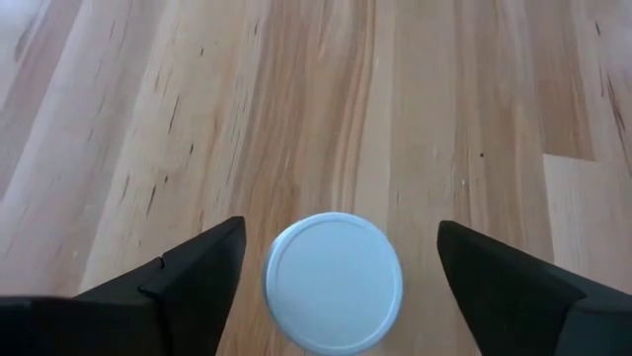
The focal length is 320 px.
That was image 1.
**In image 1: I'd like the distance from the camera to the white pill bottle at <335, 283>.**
8.0 centimetres

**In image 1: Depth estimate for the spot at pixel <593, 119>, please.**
18.9 centimetres

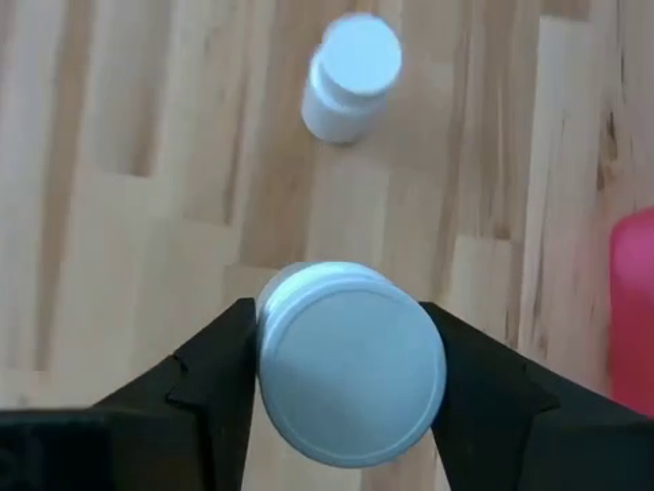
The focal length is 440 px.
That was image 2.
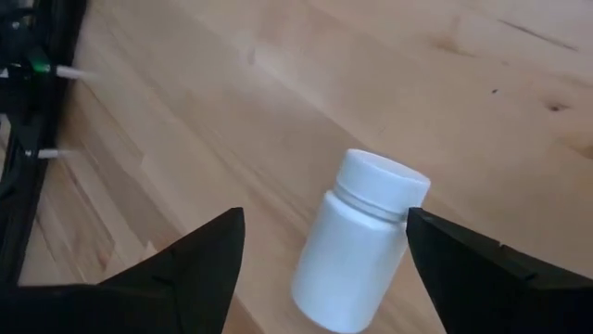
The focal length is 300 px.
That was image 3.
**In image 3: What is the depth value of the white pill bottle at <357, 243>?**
11.6 centimetres

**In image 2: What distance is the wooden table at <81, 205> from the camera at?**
23.7 centimetres

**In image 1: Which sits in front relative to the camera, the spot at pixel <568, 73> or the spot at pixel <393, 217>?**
the spot at pixel <393, 217>

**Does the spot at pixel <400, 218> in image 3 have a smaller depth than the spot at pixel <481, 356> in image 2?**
no

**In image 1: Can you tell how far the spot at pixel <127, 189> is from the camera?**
15.0 centimetres

